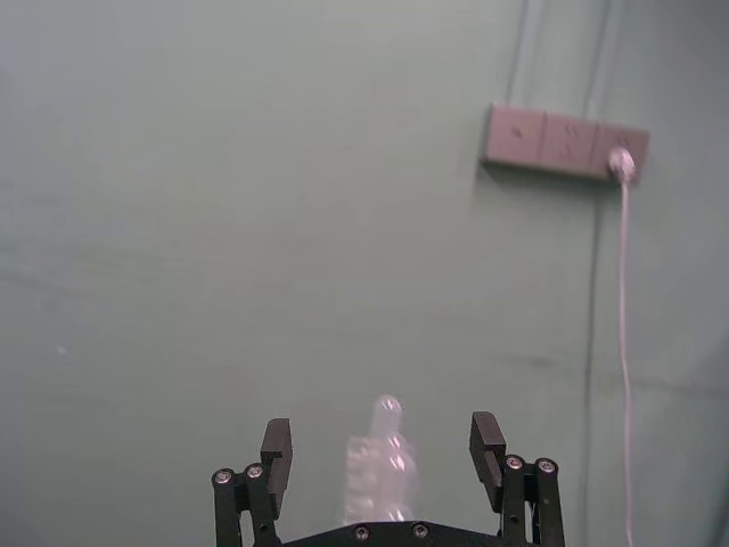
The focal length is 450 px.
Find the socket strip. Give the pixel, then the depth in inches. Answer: <564, 141>, 27 inches
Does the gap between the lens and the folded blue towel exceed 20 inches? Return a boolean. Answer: No folded blue towel in view, so I can't say.
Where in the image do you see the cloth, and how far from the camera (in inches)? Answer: No cloth in view, so I can't say.
